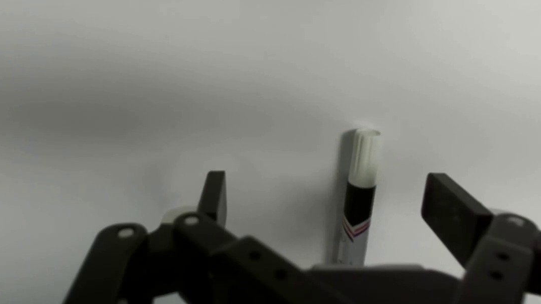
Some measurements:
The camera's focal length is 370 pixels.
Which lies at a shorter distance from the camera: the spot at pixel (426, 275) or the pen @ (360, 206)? the spot at pixel (426, 275)
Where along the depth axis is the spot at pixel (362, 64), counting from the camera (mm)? approx. 184 mm
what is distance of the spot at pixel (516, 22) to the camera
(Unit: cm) approx. 17.7 cm
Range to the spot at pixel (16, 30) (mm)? approx. 177 mm
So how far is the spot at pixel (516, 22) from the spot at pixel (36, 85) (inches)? approx. 9.4 in
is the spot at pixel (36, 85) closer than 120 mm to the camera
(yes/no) no
